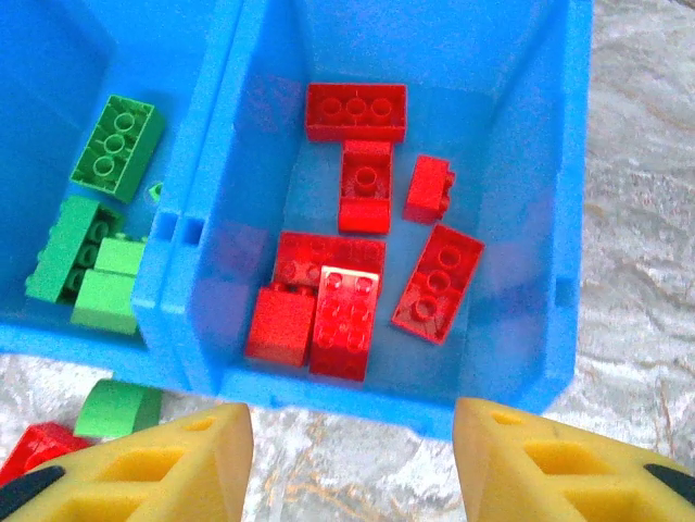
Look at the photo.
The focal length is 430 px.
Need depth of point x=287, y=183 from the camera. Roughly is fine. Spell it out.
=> Twenty-six centimetres
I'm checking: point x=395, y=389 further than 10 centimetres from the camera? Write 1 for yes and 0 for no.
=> 1
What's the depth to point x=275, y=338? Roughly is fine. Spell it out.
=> Twenty-three centimetres
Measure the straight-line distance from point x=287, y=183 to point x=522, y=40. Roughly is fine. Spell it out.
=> Sixteen centimetres
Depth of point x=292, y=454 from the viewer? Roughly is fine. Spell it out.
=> Twenty-five centimetres
